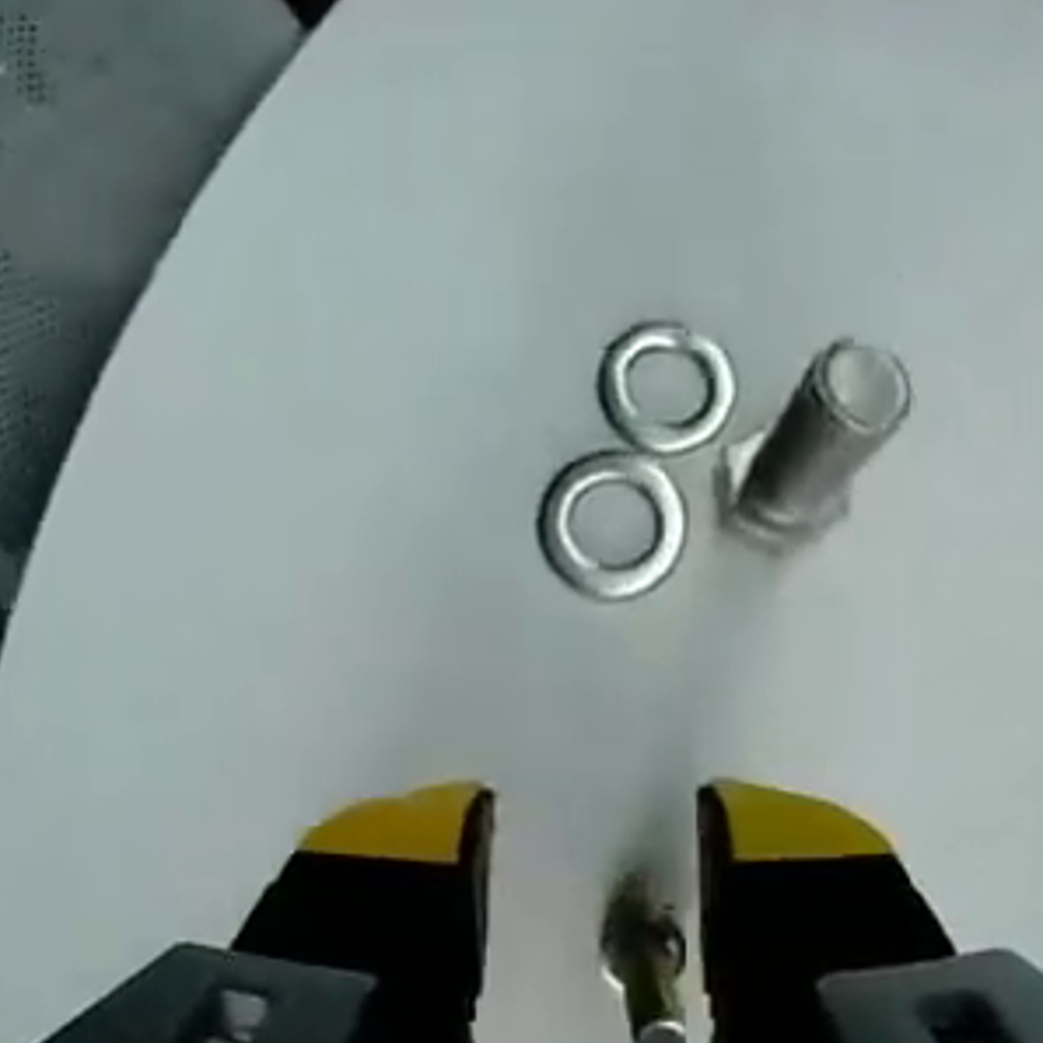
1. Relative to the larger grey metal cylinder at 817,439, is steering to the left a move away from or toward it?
away from
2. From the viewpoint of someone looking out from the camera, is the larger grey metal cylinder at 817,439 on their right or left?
right
